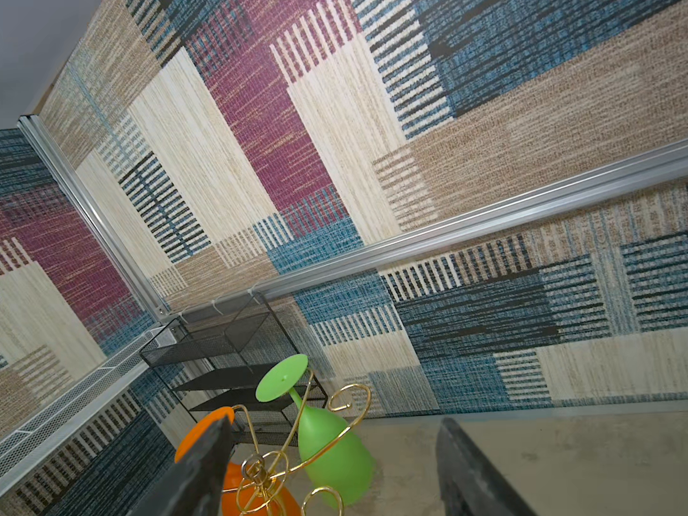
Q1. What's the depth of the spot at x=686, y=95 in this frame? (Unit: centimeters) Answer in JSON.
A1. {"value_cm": 38.2}

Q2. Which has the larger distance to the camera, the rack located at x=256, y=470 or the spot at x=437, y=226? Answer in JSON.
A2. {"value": "spot at x=437, y=226"}

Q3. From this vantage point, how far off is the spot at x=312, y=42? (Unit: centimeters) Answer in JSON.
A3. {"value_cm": 47.0}

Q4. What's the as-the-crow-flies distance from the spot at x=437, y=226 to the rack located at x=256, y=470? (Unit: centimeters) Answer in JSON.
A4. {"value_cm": 36.2}

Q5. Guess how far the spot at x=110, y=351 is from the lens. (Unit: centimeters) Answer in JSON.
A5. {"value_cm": 77.3}

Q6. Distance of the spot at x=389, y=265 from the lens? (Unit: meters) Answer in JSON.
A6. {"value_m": 0.610}

